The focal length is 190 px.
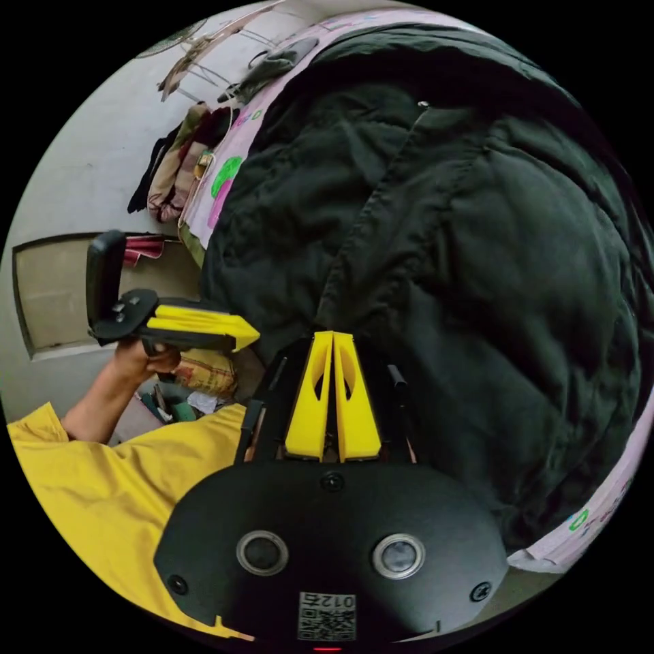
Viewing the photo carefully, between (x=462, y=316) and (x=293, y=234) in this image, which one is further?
(x=293, y=234)

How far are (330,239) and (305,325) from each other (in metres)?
0.098

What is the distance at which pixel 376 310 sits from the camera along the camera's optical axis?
6.51 inches

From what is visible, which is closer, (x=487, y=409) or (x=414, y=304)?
(x=487, y=409)

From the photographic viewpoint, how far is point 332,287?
0.184 metres

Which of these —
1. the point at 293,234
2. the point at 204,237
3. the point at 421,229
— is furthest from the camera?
the point at 204,237

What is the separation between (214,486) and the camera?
0.127ft

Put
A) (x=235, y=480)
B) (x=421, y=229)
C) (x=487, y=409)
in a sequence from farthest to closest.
(x=421, y=229), (x=487, y=409), (x=235, y=480)

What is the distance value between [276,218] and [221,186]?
0.411 m

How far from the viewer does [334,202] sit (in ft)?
0.563

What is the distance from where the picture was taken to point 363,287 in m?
0.168

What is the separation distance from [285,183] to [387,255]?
0.181m

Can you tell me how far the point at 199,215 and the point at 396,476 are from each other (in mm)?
756

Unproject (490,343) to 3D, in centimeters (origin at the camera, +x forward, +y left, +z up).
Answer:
(9.6, -10.7, -0.6)

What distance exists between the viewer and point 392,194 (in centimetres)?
13.8

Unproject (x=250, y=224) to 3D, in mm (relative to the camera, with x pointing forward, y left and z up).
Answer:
(251, 113, 168)

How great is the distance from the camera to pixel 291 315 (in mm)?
224

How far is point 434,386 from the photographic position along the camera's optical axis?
0.386ft

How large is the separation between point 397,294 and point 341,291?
0.054 m

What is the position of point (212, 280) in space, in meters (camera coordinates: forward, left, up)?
(0.322, 0.216, 0.105)

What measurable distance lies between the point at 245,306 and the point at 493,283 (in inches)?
11.11

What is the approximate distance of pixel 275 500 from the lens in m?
0.038
